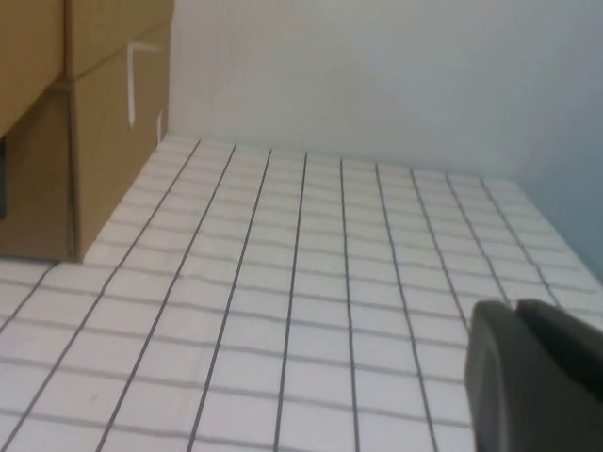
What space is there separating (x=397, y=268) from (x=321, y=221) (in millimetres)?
106

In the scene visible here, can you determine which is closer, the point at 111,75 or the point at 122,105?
the point at 111,75

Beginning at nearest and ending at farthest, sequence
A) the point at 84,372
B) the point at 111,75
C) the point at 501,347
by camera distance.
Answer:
1. the point at 501,347
2. the point at 84,372
3. the point at 111,75

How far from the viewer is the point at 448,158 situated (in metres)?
0.79

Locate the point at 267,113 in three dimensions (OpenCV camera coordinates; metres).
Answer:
(-0.036, -0.160, 0.766)

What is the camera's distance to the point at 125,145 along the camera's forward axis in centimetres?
56.7

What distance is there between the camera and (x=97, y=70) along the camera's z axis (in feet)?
1.47

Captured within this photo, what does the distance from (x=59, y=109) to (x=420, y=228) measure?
1.253 feet

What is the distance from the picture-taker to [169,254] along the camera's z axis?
0.50 m

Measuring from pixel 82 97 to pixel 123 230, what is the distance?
0.479ft

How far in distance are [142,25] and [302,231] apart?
25.8 cm

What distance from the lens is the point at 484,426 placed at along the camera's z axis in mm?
66

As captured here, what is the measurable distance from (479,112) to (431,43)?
0.374 ft

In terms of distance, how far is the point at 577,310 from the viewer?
1.697 ft

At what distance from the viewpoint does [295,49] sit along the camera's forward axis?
727mm

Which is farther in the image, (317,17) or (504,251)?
(317,17)

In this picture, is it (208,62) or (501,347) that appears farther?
(208,62)

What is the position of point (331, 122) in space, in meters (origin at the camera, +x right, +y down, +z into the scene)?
(0.050, -0.148, 0.769)

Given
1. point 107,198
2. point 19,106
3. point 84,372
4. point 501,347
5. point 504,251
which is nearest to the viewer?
point 501,347

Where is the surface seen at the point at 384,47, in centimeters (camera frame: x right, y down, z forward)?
(11.5, -23.4, 72.4)

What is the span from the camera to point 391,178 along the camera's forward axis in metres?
0.75

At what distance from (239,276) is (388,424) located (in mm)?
186

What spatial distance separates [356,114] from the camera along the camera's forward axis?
2.503 ft
